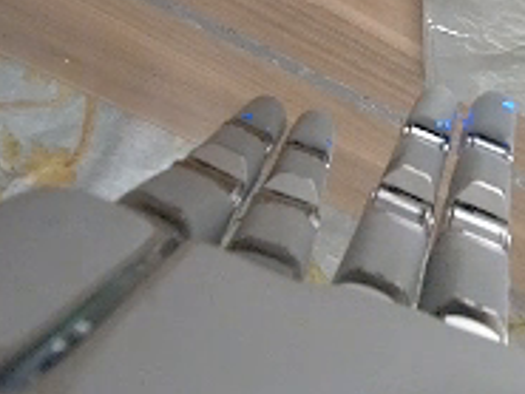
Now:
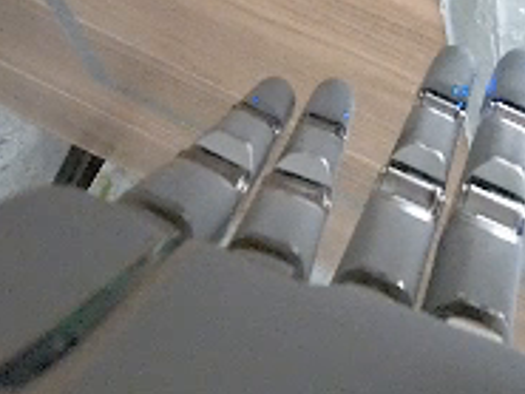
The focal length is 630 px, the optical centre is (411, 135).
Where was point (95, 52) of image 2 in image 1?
out of view
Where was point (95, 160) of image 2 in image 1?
out of view
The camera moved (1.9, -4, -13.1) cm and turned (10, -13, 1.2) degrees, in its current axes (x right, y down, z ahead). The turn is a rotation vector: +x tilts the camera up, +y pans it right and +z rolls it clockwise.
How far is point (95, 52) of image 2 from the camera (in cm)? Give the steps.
In image 1: out of view, so can't triangulate
Estimated depth ≈ 45.8 cm
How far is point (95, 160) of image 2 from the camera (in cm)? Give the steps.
In image 1: out of view, so can't triangulate
Estimated depth ≈ 73.8 cm
